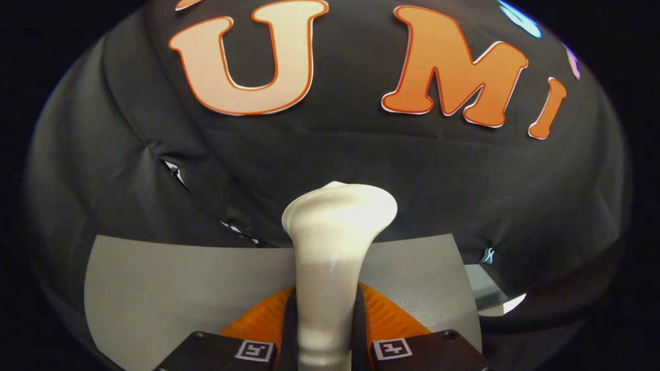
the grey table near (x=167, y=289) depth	16.7 cm
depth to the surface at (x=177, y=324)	13.4 cm
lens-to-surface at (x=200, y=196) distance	64.4 cm
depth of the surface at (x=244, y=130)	48.6 cm
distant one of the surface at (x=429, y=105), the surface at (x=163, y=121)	The surface at (x=163, y=121)
